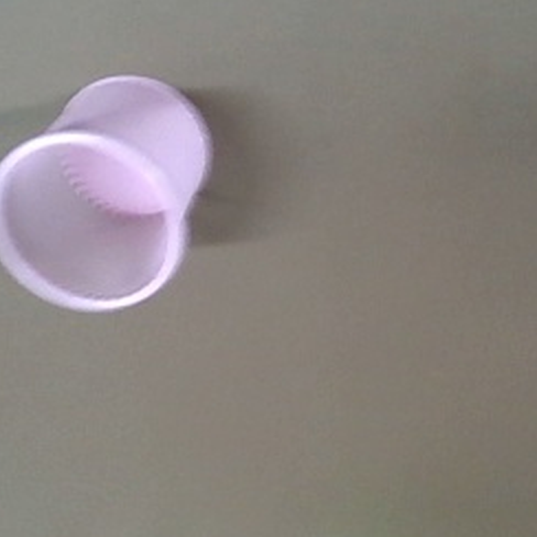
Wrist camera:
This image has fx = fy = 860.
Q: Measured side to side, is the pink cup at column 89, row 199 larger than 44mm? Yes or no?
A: Yes.
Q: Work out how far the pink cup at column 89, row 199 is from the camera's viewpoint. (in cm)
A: 48.7cm.
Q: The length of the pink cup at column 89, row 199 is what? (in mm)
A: 129mm.
